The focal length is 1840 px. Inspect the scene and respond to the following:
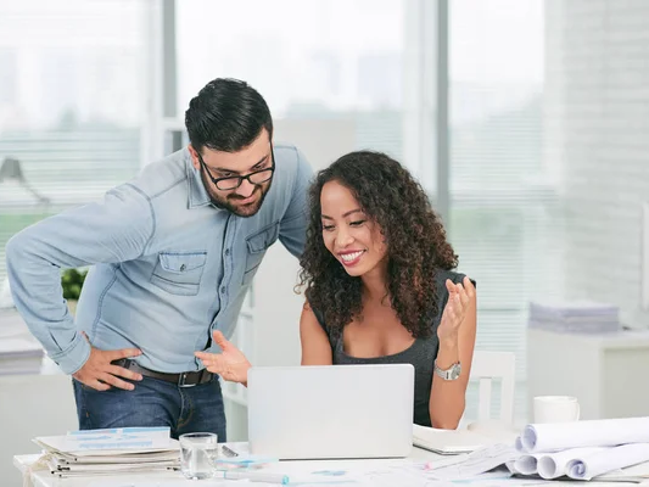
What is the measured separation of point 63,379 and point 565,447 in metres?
2.90

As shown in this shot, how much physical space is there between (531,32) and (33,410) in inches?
154

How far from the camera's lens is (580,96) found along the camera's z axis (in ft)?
29.1

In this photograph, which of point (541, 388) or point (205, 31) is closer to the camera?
point (541, 388)

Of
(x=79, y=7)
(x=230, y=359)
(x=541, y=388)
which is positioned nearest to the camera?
(x=230, y=359)

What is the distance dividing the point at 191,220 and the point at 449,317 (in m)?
0.64

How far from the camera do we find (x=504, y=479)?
3.35 meters

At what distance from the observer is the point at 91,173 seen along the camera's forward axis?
8.46m

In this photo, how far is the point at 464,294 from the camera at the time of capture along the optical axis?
3.78 metres

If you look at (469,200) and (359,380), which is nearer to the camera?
(359,380)

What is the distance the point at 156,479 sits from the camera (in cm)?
339

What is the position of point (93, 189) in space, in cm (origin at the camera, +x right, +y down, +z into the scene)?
(-106, -25, 846)

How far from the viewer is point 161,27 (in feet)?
27.8

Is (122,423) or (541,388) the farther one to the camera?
(541,388)

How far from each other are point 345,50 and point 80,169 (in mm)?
1391

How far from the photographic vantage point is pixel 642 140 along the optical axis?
8.52 metres

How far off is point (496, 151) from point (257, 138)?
520 cm

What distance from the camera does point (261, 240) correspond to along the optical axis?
433 centimetres

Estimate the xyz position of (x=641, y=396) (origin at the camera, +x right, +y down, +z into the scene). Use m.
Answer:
(1.12, 0.54, 6.50)

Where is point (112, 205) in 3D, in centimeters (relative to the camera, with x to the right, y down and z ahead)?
(-46, -8, 400)

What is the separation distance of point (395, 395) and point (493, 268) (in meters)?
5.57

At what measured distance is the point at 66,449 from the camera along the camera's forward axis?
3.48 metres

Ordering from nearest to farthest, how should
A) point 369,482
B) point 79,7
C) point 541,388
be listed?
point 369,482 < point 541,388 < point 79,7
